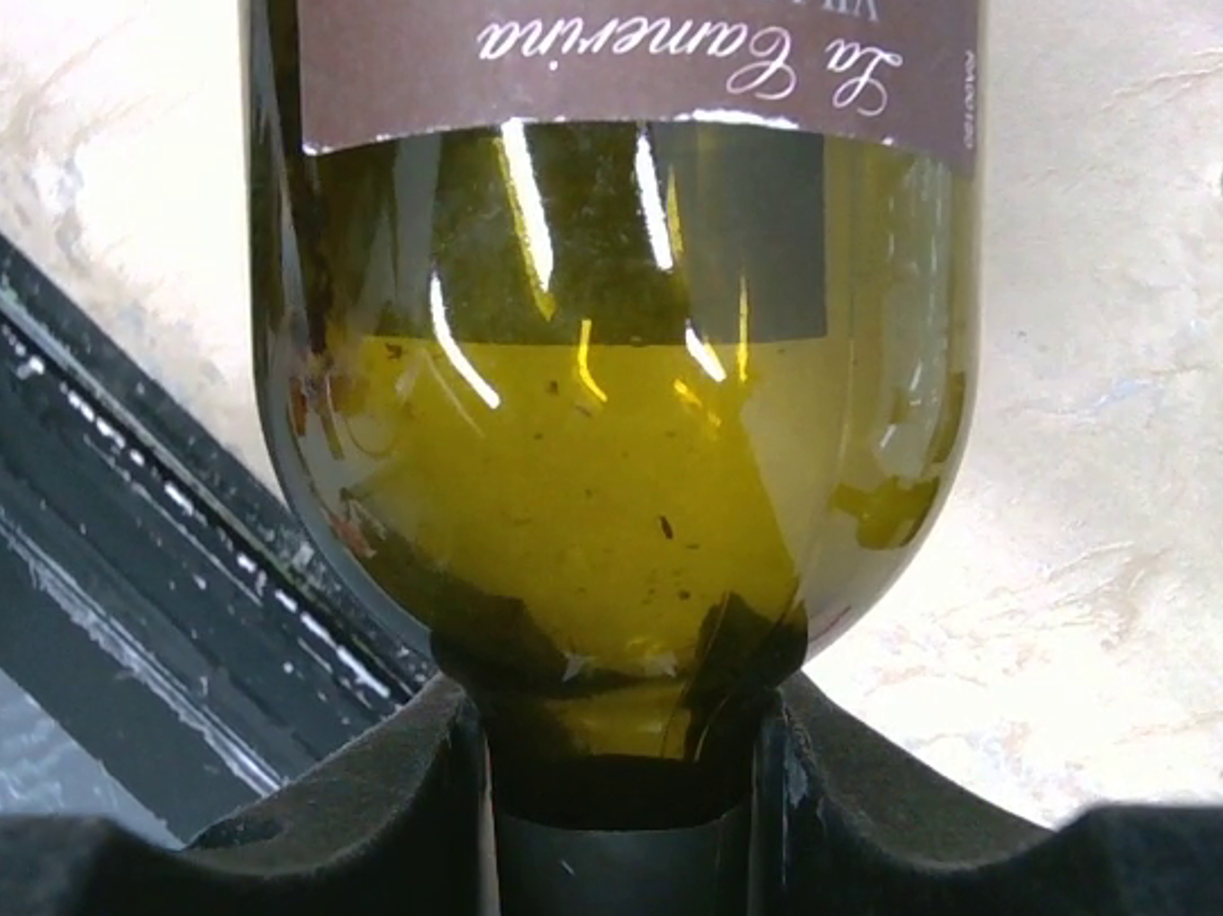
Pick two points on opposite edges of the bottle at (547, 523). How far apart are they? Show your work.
Physical size ≈ 6.0 cm
Edges: (305, 523), (926, 523)
Apparent size = 926 − 305 = 621 px
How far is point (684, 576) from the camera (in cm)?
8.5
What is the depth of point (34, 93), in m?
0.350
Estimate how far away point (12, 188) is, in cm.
35.9
